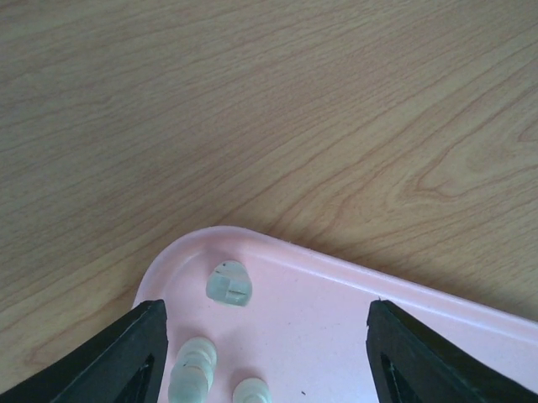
My fingers reach the pink tray near (298, 337) once I move 1.3 centimetres right, 4.3 centimetres down and 3.4 centimetres forward.
